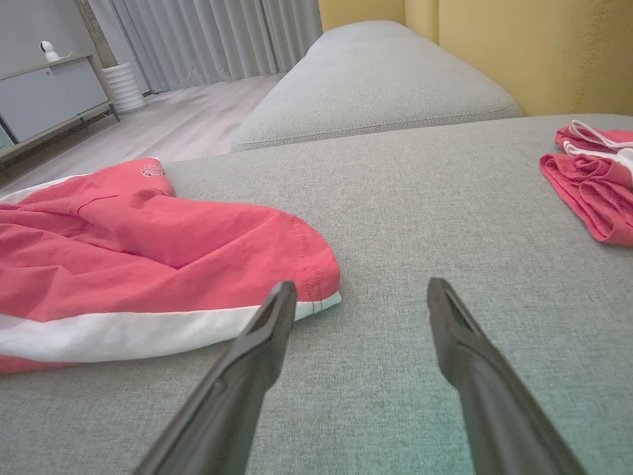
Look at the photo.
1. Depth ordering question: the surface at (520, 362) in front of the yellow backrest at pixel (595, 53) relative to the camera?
Yes
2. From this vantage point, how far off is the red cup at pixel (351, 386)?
Not visible
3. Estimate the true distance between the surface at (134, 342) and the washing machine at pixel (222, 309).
Not in this picture
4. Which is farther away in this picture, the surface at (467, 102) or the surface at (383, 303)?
The surface at (467, 102)
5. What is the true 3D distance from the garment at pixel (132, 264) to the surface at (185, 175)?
0.186 meters
